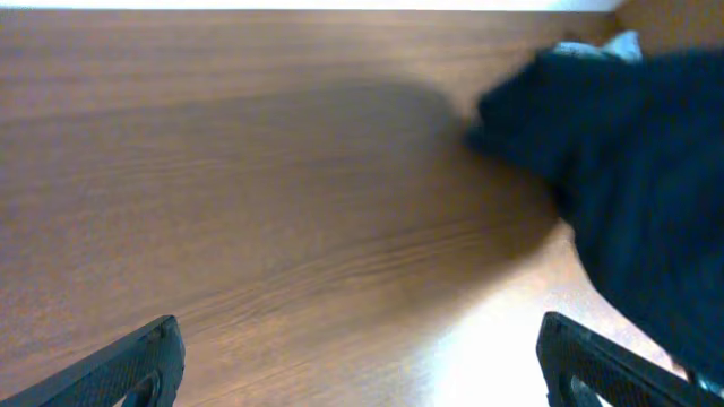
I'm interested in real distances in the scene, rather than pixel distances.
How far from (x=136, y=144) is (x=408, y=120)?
360 millimetres

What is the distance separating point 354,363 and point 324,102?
341 mm

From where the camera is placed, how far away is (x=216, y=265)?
39.7 centimetres

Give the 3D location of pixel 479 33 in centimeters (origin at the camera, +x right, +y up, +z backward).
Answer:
(21.5, 31.9, -68.0)

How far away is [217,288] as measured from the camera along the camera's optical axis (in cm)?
39.0

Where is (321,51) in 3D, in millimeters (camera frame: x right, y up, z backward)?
(-62, 228, -546)

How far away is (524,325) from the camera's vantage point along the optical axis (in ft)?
1.636

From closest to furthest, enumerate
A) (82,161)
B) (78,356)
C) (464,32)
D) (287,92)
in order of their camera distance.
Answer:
(78,356) → (82,161) → (287,92) → (464,32)

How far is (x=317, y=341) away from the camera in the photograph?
1.325ft

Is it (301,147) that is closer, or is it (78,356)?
(78,356)

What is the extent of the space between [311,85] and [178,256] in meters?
0.286

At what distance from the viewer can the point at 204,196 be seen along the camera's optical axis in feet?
1.373

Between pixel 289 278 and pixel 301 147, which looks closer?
pixel 289 278

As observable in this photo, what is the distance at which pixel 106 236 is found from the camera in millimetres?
373

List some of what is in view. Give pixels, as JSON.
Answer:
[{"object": "shorts", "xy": [634, 148]}]

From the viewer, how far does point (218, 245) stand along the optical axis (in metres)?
0.405

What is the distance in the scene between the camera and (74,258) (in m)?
0.357

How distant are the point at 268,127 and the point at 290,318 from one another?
24.0 centimetres
